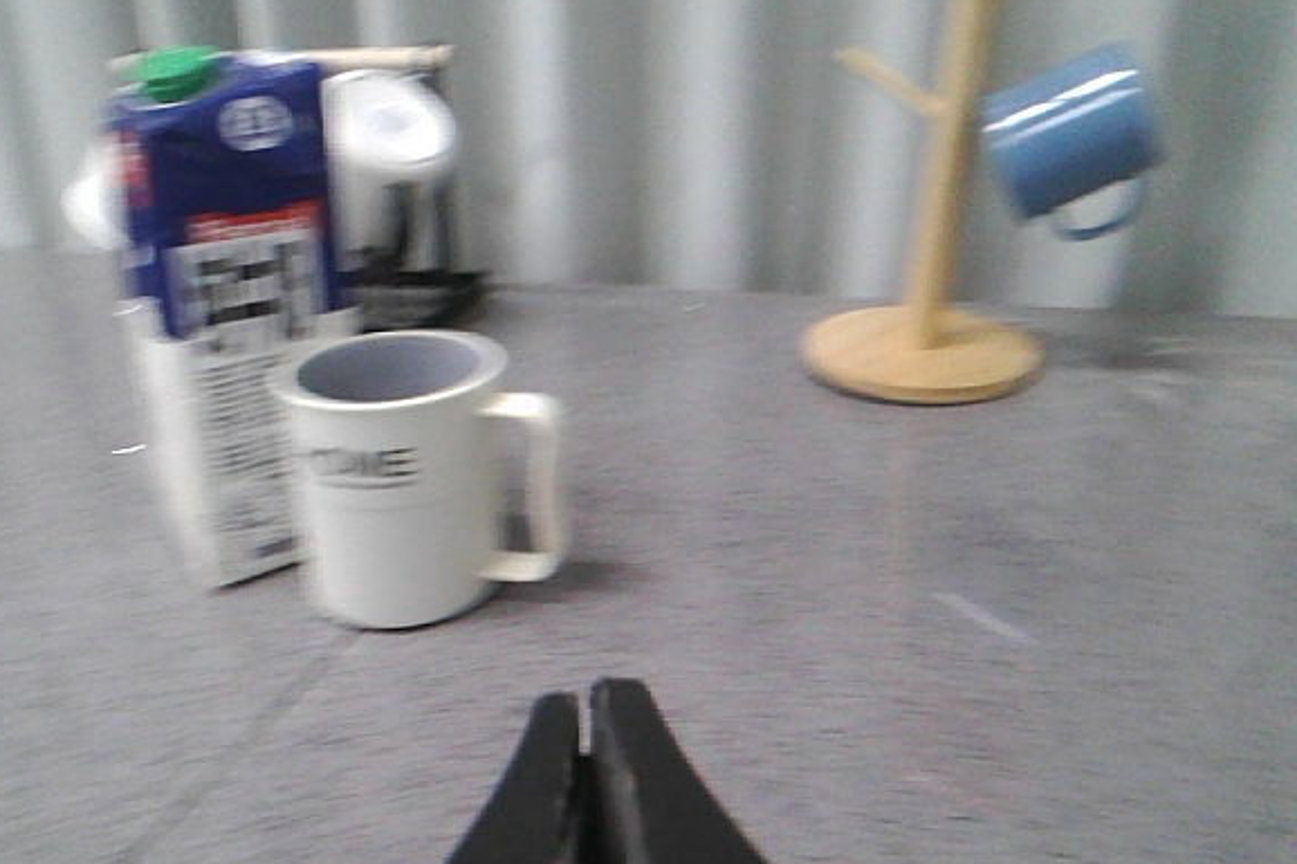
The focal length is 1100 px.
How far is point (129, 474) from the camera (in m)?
0.568
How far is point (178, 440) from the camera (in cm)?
43.4
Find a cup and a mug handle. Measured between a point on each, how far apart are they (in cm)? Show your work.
Cup: pixel (391, 414), depth ≈ 38.9 cm
Mug handle: pixel (541, 414), depth ≈ 41.0 cm
Offset across the image ≈ 5.2 cm
Depth offset = 41.0 − 38.9 = 2.1 cm
Distance = √(offset across the image² + depth offset²) = √(5.2² + 2.1²) = 5.6 cm
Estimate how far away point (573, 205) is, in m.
0.842
